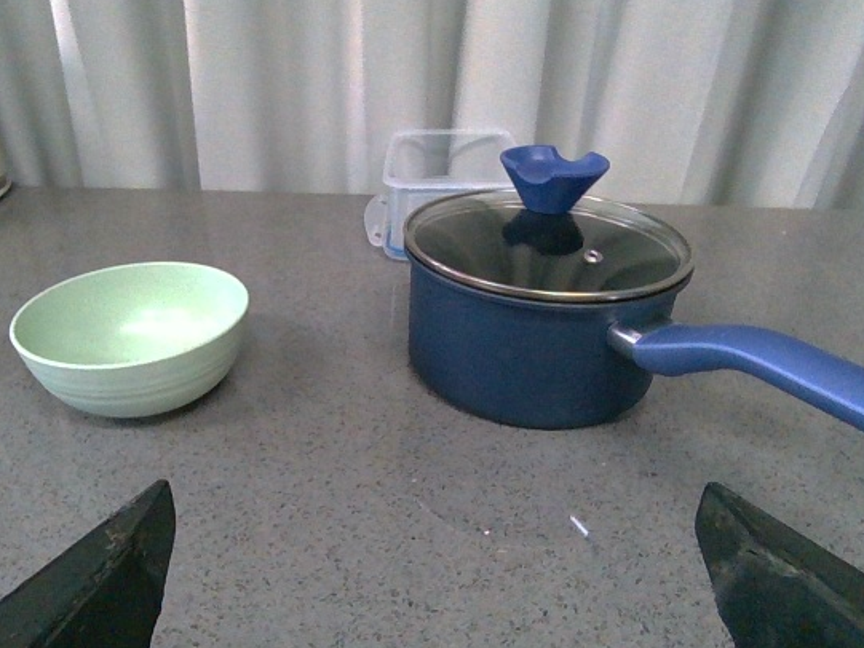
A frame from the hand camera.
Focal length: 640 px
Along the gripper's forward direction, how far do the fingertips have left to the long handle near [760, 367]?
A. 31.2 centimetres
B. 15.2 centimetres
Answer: B. 15.2 centimetres
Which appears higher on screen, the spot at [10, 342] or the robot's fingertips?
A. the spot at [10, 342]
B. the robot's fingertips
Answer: A. the spot at [10, 342]
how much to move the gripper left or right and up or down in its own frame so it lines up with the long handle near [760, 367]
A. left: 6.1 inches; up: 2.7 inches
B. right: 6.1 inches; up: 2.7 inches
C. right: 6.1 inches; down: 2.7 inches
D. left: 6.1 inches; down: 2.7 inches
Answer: C. right: 6.1 inches; down: 2.7 inches
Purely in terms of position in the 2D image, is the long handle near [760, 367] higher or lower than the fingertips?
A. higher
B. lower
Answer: A. higher
